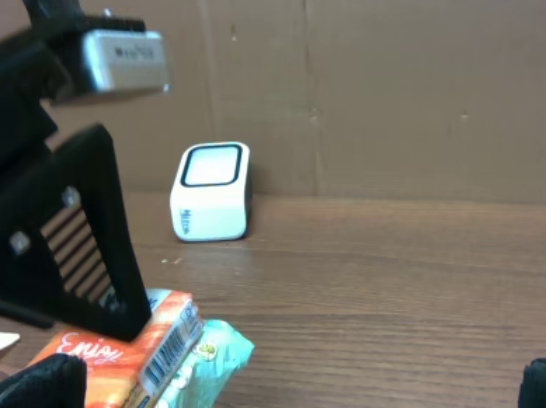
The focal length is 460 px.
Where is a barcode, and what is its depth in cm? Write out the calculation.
Pixel: (185, 331)
Endpoints: (151, 382), (196, 314)
Apparent span = sqrt((196 - 151)^2 + (382 - 314)^2) = 82 px
Actual span: about 3.7 cm
Distance = focal length * actual span / apparent span = 460 * 3.7 / 82 = 20.8 cm
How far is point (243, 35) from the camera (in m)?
0.592
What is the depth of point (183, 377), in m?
0.201
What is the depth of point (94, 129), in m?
0.153
